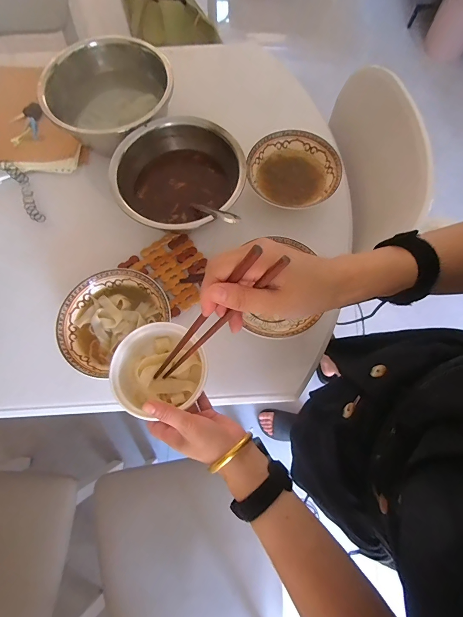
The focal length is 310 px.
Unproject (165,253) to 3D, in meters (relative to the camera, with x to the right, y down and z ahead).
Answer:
(-0.126, -0.105, 0.596)

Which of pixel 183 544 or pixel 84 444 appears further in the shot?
pixel 84 444

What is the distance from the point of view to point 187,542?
0.709 metres

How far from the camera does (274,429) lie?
1.181 meters

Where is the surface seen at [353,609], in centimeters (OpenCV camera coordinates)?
(11.1, 27.4, 28.4)

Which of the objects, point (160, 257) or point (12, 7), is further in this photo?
point (12, 7)

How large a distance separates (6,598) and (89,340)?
69.9cm

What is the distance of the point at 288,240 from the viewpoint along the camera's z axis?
0.547 m

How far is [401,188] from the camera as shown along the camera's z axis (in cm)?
69.0

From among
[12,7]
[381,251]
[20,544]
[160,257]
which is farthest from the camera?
[12,7]

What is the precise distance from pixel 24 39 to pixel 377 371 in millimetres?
1452

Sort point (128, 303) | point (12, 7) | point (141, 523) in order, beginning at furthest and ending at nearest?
point (12, 7)
point (141, 523)
point (128, 303)

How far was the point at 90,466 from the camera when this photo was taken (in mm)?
1159

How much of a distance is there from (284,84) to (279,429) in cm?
108.0

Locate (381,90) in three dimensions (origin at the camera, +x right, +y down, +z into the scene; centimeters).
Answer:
(29.0, -42.1, 60.6)

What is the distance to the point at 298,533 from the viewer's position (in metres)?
0.313

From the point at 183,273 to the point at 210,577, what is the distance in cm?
67.3

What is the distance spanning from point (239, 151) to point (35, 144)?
476mm

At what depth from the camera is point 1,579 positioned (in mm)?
734

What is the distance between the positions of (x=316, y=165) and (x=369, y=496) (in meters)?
0.564

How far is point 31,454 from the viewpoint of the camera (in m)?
1.169

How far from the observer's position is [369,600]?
0.294 m
